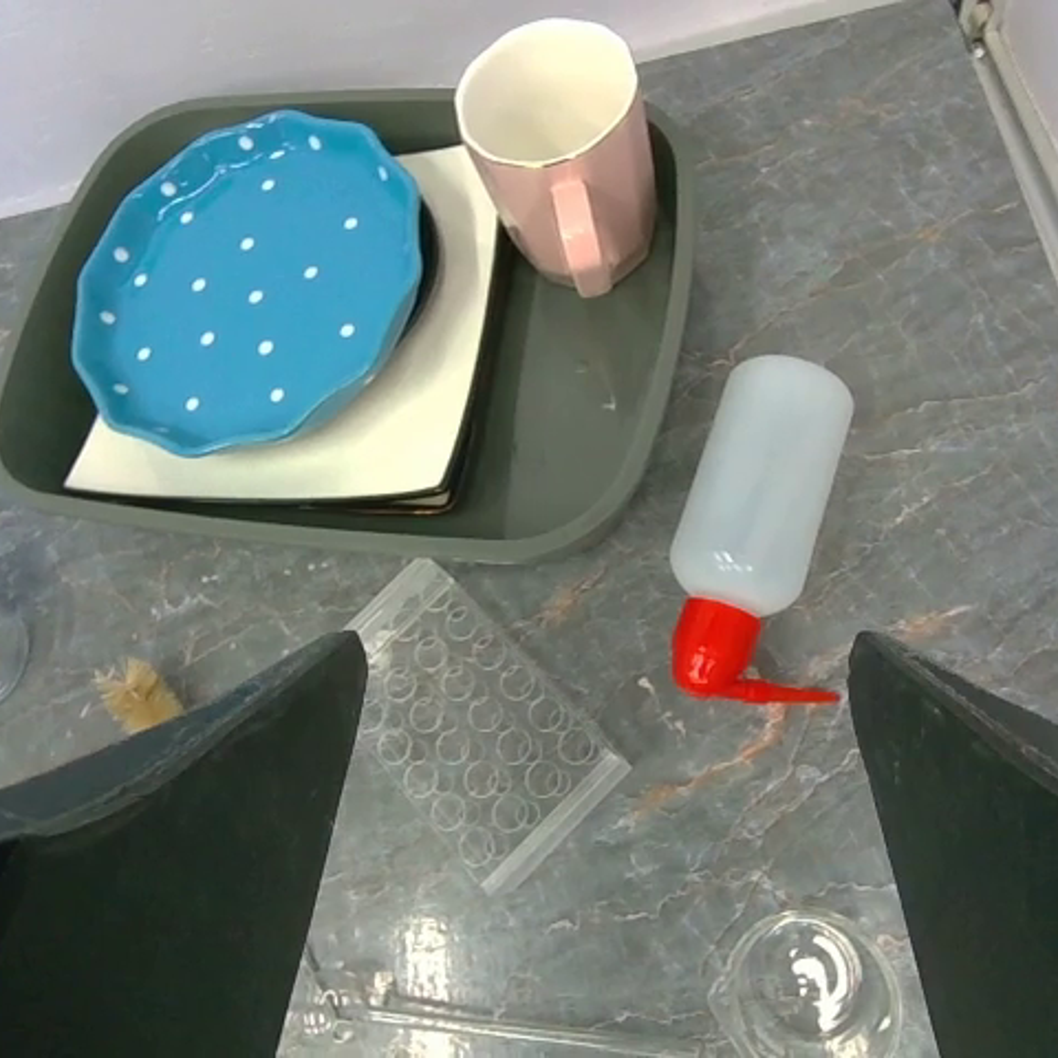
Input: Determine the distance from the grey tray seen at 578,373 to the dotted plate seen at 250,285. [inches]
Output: 7.0 inches
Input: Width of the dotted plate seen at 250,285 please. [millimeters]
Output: 194 millimeters
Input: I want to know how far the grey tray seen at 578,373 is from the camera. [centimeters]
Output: 45.2 centimeters
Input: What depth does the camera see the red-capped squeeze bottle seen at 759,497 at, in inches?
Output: 14.1 inches
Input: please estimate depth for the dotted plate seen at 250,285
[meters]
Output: 0.448 meters
